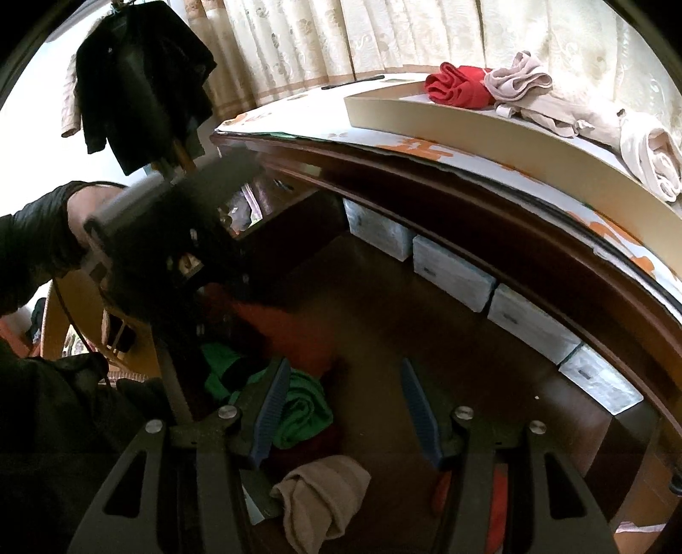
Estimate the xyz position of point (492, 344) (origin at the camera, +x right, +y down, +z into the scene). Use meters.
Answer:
(0.141, 0.049, 0.219)

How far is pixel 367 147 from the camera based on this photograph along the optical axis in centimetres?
16.3

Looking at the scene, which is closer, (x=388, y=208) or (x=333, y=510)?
(x=333, y=510)

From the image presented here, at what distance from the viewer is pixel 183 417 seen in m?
0.137

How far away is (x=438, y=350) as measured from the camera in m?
0.231

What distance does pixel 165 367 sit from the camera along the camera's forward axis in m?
0.163

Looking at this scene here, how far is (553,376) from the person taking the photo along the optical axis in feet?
0.593

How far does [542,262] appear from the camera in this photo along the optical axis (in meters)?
0.104

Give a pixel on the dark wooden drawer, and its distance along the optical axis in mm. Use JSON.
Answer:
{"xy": [384, 307], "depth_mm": 273}

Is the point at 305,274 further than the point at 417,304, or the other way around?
the point at 305,274

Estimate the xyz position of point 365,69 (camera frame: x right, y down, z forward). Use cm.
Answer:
(6.8, -73.4, 62.3)

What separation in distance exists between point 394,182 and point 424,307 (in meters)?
0.145

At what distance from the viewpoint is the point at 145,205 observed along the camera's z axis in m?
0.085

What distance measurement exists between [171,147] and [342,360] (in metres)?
1.388

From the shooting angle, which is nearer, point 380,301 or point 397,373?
point 397,373

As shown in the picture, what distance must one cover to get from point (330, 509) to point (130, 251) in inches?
7.37

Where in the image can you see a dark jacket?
[141,81]

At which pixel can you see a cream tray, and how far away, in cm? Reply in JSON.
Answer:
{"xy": [469, 124], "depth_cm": 12.4}

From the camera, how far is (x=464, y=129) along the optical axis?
0.425 feet

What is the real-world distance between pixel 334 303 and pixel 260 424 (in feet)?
0.720
